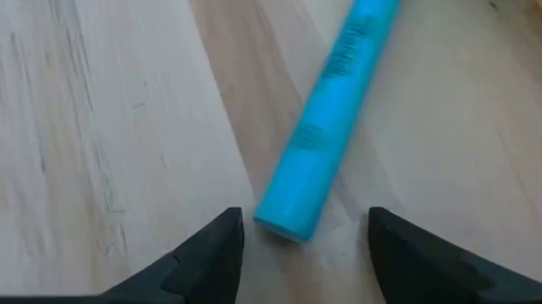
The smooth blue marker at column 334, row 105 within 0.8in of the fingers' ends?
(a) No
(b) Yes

a

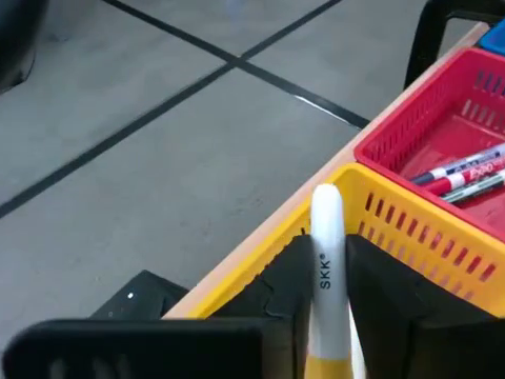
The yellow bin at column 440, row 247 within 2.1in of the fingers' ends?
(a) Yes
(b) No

b

